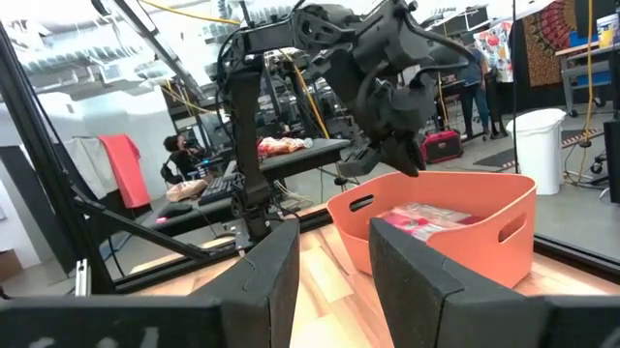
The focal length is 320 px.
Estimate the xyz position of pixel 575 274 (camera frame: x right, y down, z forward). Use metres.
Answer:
(0.324, 0.119, 0.376)

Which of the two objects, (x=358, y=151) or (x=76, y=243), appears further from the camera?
(x=76, y=243)

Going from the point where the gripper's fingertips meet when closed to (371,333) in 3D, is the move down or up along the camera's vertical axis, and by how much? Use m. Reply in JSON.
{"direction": "down", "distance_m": 0.168}

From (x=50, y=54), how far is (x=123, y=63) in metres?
0.83

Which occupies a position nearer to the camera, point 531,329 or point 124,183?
point 531,329

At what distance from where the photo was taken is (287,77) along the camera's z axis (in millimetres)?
1419

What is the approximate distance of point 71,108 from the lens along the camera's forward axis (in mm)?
4243

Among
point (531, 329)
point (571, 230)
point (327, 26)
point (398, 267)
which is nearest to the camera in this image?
point (531, 329)

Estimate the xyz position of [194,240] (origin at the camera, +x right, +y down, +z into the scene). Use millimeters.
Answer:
(-313, 177, 861)

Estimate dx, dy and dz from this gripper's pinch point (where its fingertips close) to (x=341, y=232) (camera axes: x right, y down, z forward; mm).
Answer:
(42, 72, 391)

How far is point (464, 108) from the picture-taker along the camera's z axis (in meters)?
4.34

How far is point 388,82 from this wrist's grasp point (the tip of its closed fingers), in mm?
336

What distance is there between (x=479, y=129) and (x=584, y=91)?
1.23 metres

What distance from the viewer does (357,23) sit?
1.240ft

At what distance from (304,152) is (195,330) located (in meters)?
1.07

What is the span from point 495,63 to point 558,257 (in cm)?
465.4

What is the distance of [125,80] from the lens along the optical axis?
4.41m

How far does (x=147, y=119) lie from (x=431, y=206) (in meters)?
4.84

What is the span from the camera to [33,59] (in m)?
4.00

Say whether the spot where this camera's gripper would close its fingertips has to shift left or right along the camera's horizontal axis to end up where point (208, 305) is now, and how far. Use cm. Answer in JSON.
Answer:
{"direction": "left", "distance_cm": 2.2}

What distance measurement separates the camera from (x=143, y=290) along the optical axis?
0.65 m

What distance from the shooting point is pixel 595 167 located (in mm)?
2516

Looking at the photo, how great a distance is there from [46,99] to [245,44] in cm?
498.0

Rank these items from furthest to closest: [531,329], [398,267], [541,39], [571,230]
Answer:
1. [541,39]
2. [571,230]
3. [398,267]
4. [531,329]

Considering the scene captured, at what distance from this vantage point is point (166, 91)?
15.046ft

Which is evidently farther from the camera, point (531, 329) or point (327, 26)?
point (327, 26)

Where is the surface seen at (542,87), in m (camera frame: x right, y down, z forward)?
(3.191, -1.206, 4.242)
